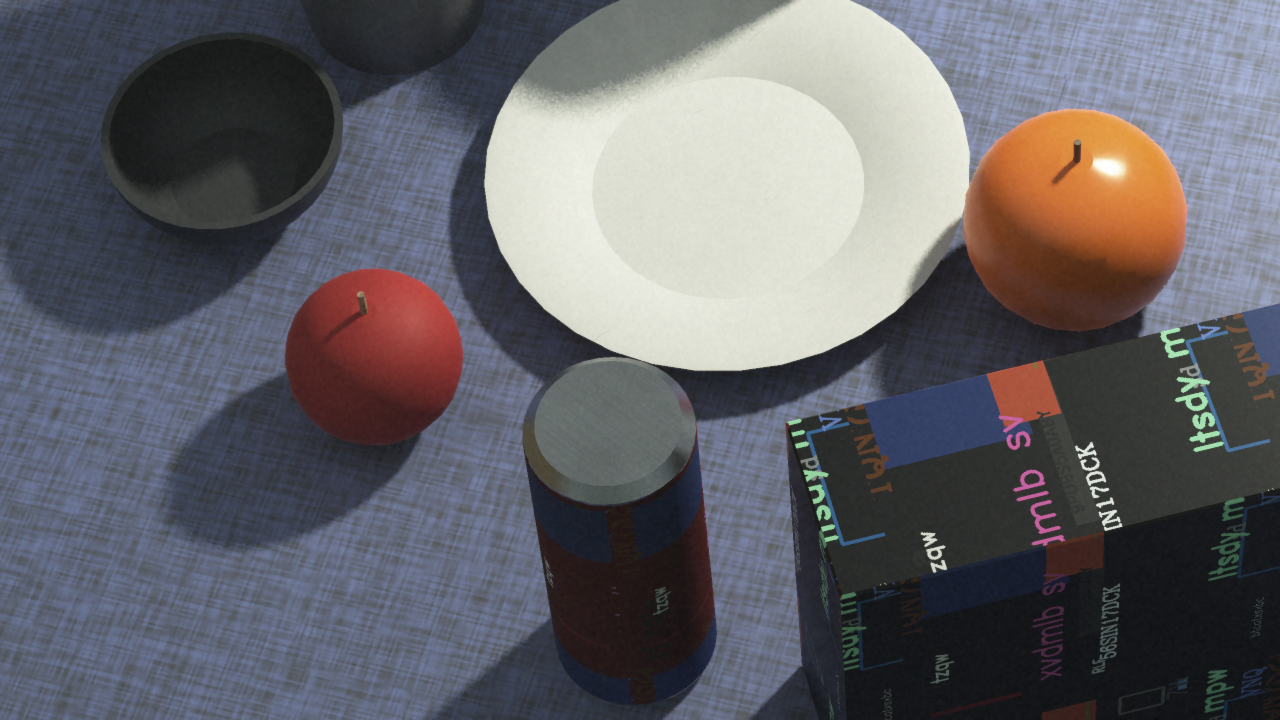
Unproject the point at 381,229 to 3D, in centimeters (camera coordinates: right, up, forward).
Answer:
(-9.1, 4.6, 151.8)

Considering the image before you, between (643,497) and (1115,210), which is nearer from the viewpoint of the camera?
(643,497)

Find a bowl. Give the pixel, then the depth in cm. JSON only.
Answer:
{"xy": [223, 137], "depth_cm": 154.0}

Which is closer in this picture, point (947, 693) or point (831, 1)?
point (947, 693)

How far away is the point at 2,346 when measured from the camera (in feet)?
4.926

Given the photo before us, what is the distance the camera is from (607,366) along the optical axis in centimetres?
132.0

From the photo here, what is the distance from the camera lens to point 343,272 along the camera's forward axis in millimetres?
1509

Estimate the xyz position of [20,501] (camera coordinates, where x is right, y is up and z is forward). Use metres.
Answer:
(-0.210, -0.048, 1.466)

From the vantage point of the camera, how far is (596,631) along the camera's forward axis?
53.75 inches

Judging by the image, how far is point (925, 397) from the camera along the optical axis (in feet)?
4.229

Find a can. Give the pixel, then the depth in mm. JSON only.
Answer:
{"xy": [622, 529], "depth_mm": 1310}

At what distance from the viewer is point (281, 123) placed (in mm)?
1538

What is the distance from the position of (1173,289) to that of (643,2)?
0.219 metres

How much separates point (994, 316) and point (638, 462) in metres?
0.223

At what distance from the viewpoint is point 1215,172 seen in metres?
1.508

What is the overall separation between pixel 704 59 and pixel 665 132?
3.3 centimetres

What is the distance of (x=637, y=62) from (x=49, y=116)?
21.3cm

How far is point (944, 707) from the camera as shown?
1323 mm
